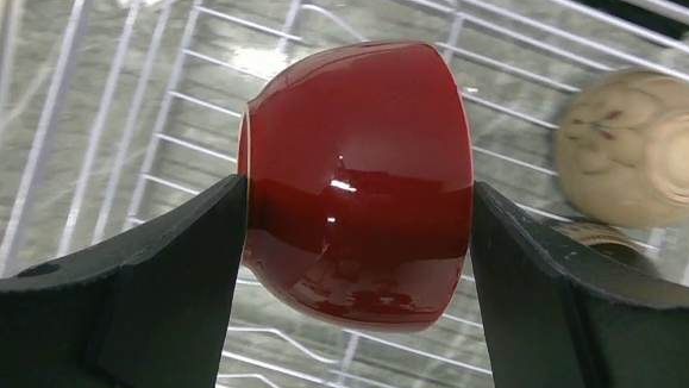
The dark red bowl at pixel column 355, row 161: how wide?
approx. 6.8 cm

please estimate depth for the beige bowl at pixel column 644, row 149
approx. 27.2 cm

